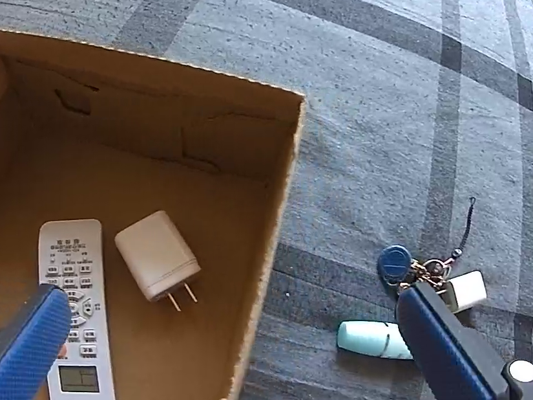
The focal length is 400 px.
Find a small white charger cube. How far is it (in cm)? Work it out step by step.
Position in the image: (156, 253)
Opposite edges: (134, 279), (190, 249)
Size in pixels = √((190 - 134)² + (279 - 249)²) = 64 px
Physical size ≈ 4.2 cm
Distance from the camera = focal length · physical size / size in pixels = 400 · 4.2 / 64 = 26.2 cm
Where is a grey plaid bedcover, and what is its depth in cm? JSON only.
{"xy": [436, 37], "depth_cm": 40.8}
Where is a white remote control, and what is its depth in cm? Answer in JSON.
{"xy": [81, 384], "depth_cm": 22.4}
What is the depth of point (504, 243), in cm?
30.8
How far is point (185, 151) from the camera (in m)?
0.296
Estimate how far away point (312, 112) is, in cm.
34.3
